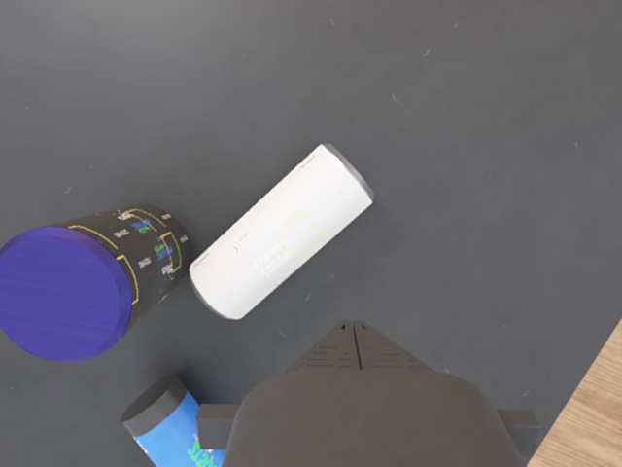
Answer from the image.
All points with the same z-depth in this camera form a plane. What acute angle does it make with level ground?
10 degrees.
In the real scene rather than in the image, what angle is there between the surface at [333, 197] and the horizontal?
8 degrees.
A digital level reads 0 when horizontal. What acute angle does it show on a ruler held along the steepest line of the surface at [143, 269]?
90 degrees.
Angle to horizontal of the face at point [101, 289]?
0 degrees.
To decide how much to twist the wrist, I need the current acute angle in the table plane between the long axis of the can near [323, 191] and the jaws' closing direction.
42 degrees.
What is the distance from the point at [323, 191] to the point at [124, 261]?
12 cm.
